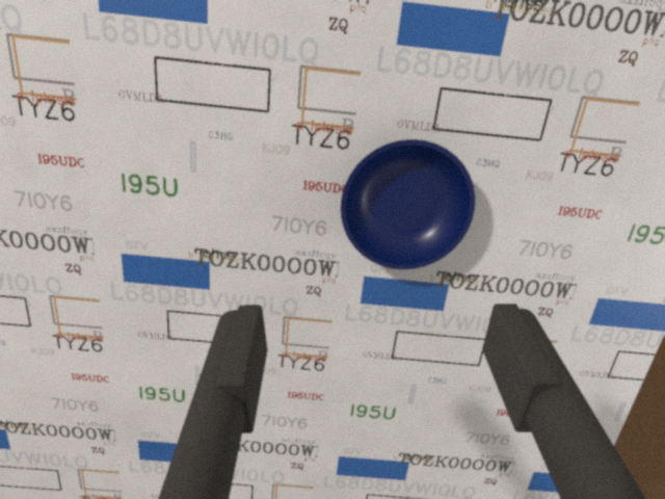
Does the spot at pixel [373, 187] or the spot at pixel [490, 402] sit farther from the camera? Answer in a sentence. Of the spot at pixel [373, 187] and the spot at pixel [490, 402], the one sitting further away is the spot at pixel [490, 402].
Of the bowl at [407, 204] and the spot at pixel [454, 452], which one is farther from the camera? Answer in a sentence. Of the spot at pixel [454, 452] and the bowl at [407, 204], the one sitting further away is the spot at pixel [454, 452].
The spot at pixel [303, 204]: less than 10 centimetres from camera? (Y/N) N.
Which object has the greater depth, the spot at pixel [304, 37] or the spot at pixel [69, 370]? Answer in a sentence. When the spot at pixel [304, 37] and the spot at pixel [69, 370] are compared by camera distance, the farther is the spot at pixel [69, 370].
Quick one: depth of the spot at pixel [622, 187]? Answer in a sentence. The spot at pixel [622, 187] lies at roughly 25.4 centimetres from the camera.
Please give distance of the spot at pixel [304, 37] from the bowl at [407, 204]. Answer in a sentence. Going straight from the spot at pixel [304, 37] to the bowl at [407, 204] covers 11.0 centimetres.
